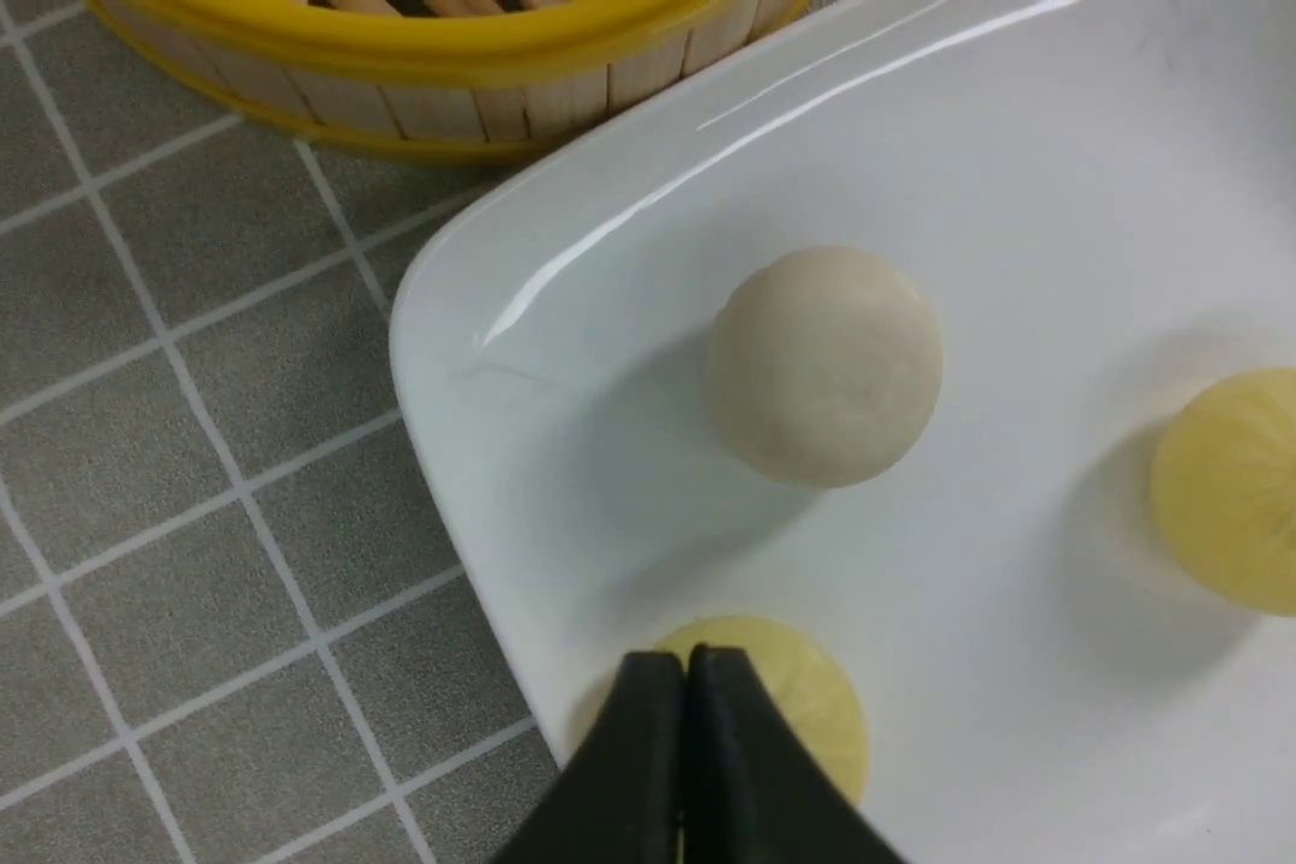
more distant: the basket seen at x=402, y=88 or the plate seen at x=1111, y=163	the plate
